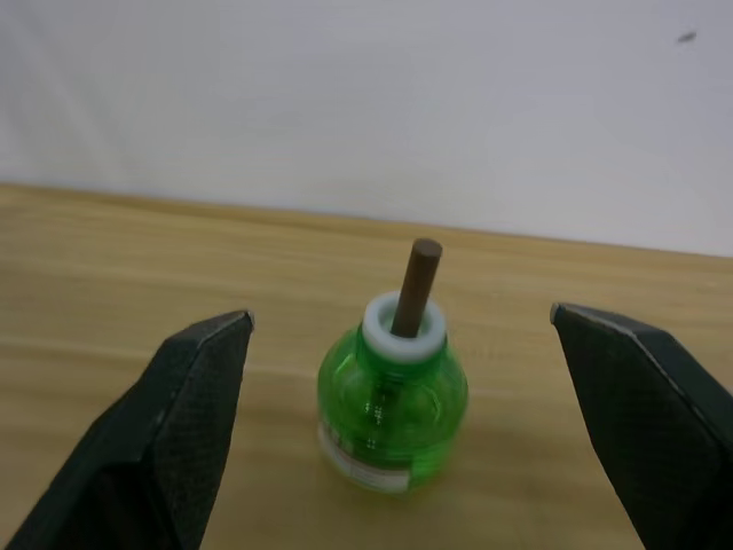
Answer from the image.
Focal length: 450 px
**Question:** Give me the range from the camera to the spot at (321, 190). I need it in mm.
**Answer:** 234 mm, roughly.

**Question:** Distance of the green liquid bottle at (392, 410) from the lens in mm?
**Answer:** It's roughly 108 mm from the lens.

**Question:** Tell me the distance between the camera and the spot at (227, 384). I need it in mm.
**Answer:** 85 mm or so.

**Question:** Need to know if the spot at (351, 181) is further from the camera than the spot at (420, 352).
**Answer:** Yes.

